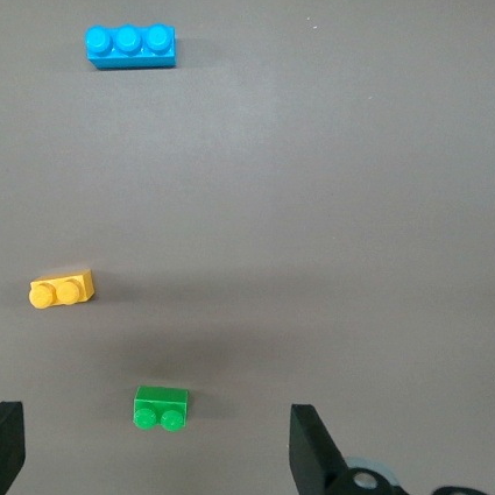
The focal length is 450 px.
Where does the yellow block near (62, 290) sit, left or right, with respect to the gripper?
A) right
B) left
B
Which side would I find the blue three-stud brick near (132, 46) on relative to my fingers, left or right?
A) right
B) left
B
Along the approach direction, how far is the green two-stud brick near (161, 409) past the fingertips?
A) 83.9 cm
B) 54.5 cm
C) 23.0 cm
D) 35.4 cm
D
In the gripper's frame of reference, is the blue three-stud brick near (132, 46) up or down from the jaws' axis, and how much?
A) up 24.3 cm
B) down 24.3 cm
A
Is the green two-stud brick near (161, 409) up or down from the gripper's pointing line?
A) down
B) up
A
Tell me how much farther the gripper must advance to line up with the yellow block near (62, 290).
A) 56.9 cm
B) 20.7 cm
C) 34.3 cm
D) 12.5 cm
C
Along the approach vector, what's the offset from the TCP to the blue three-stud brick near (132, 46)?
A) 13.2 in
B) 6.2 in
A
